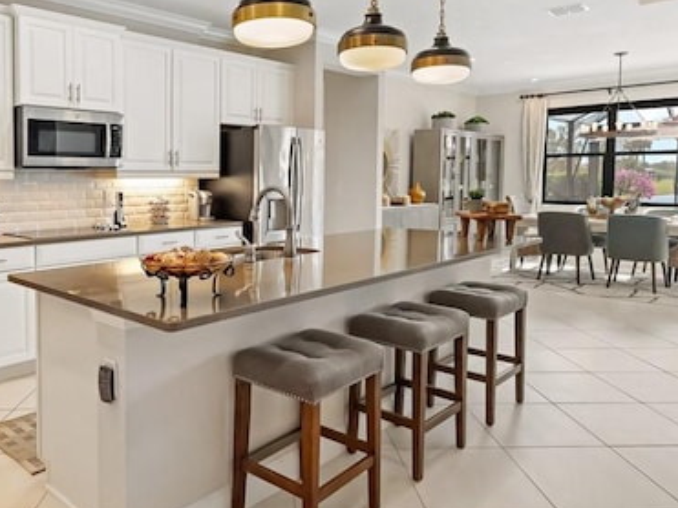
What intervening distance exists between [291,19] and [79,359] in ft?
4.90

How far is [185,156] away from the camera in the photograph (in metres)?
4.90

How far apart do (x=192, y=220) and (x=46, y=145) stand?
162cm

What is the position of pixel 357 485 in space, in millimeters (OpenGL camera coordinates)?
(66, -978, -2588)

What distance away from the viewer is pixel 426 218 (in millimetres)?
8044

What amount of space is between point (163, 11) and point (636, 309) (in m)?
5.27

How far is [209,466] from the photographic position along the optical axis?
2.19 meters

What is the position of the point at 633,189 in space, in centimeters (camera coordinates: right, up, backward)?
(417, 95, -908)

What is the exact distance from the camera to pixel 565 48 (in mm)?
6728

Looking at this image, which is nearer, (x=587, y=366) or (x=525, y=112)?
(x=587, y=366)

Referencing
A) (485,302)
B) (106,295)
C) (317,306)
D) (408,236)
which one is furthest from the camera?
(408,236)

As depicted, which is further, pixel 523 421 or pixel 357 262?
pixel 523 421

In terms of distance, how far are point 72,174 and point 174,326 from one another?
10.9ft

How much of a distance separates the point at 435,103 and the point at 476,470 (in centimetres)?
735

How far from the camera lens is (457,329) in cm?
283

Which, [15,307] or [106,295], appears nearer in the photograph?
[106,295]

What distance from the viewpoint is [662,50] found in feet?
22.7

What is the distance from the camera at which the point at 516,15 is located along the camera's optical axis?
531cm

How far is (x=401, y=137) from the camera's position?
8.62 m

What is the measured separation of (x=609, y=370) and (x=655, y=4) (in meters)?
2.95

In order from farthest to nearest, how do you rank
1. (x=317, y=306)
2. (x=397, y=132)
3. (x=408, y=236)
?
1. (x=397, y=132)
2. (x=408, y=236)
3. (x=317, y=306)

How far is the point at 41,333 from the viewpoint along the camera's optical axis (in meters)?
2.24

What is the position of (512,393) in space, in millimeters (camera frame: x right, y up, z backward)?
(1022, -834, -3755)
